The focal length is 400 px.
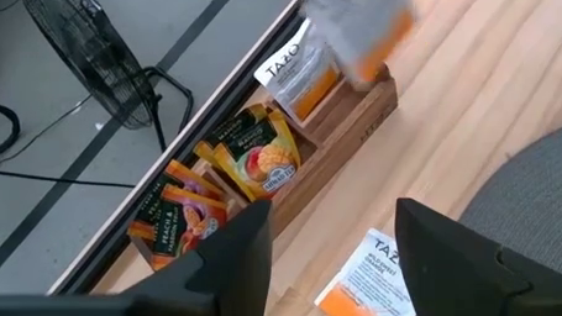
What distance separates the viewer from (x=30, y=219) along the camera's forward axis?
1.55 meters

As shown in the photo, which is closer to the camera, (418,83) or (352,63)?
(352,63)

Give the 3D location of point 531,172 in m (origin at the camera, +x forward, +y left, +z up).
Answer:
(0.303, -0.196, -0.011)

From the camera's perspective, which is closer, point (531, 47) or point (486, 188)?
point (486, 188)

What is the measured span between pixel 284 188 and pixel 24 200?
1.63 m

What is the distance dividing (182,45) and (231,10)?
0.801 ft

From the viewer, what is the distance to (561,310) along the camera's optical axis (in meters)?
0.05

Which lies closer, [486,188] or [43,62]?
[486,188]

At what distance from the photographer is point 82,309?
3.5 cm

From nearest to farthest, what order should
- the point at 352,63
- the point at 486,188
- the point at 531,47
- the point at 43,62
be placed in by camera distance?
1. the point at 352,63
2. the point at 486,188
3. the point at 531,47
4. the point at 43,62

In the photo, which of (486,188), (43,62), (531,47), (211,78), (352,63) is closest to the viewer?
(352,63)

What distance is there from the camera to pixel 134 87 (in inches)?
49.37

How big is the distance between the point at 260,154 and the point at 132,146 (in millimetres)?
1292

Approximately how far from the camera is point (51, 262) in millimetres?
1452

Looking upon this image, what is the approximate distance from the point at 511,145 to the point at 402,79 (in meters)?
0.11

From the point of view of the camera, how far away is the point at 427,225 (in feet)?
0.27

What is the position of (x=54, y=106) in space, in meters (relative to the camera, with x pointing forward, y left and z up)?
(1.728, 0.958, 0.218)

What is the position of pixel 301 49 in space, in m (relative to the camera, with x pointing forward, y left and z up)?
(0.326, -0.017, 0.089)

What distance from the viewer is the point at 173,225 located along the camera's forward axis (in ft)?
1.04

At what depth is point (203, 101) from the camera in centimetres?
149.2

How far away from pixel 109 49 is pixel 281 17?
0.98 meters

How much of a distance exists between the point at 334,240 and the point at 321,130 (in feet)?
0.33

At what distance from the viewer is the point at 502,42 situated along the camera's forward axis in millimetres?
348
